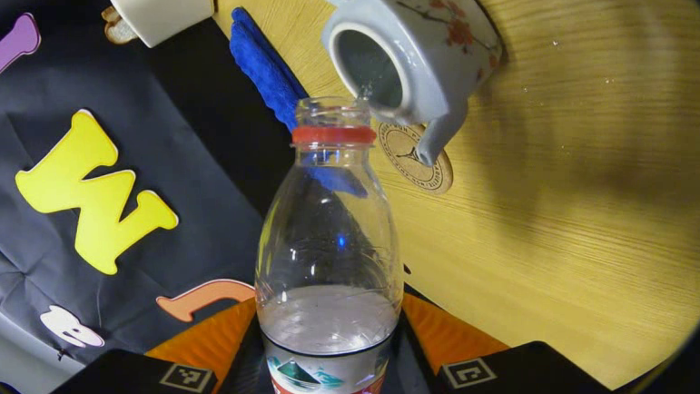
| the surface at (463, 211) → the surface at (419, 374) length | 23.2 cm |
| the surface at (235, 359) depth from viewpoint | 8.2 cm |
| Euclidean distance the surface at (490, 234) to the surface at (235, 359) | 25.7 cm |
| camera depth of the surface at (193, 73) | 46.4 cm |
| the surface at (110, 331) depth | 56.8 cm |
